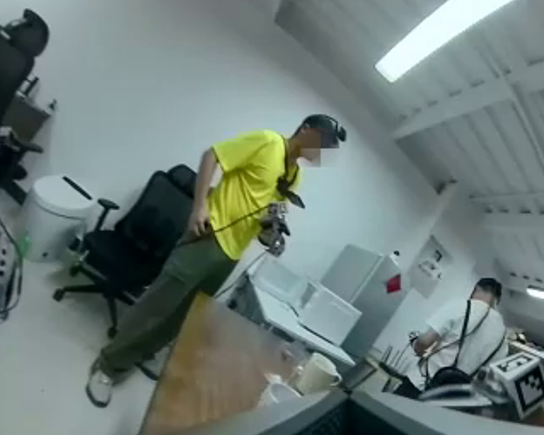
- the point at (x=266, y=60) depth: 2.353 m.
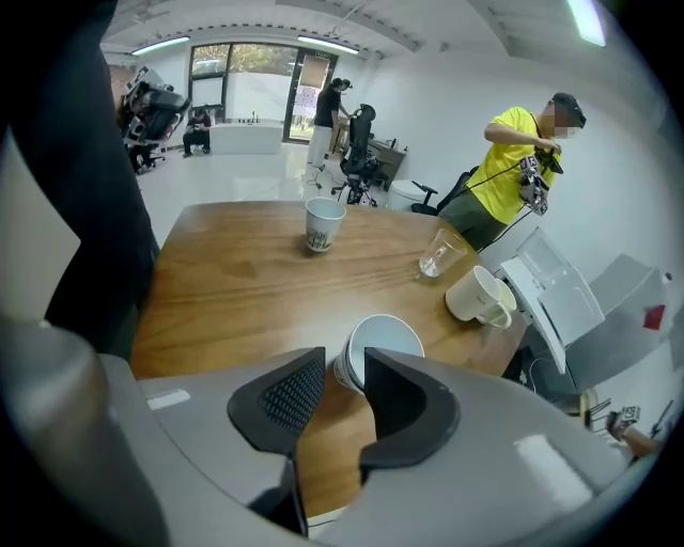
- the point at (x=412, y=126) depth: 2.002 m.
